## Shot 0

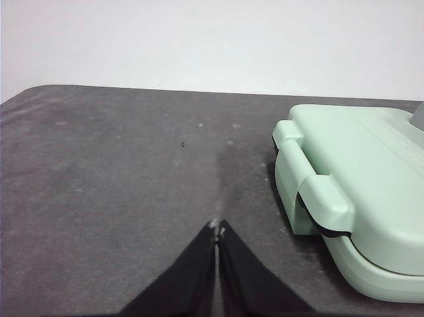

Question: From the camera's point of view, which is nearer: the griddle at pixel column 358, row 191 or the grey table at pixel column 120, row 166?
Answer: griddle

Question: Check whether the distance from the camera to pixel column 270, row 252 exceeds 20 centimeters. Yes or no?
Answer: Yes.

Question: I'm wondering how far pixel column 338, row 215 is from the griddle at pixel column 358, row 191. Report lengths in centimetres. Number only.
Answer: 2.6

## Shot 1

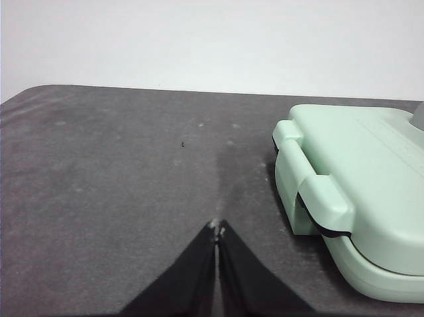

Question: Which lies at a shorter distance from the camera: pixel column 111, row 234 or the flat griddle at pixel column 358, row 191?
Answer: flat griddle at pixel column 358, row 191

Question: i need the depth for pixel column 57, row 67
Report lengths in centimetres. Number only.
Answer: 66.2

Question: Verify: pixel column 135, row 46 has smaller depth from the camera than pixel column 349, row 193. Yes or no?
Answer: No.

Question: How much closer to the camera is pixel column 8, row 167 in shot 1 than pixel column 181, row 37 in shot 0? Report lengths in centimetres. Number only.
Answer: 27.1

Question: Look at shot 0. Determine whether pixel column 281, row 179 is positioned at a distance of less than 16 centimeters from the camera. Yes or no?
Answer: No.

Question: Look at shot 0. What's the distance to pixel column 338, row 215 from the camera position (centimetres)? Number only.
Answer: 22.4

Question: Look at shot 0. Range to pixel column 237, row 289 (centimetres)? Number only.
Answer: 7.5

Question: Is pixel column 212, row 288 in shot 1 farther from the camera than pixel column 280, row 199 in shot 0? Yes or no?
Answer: No.

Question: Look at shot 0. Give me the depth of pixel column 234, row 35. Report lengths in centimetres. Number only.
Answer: 65.7

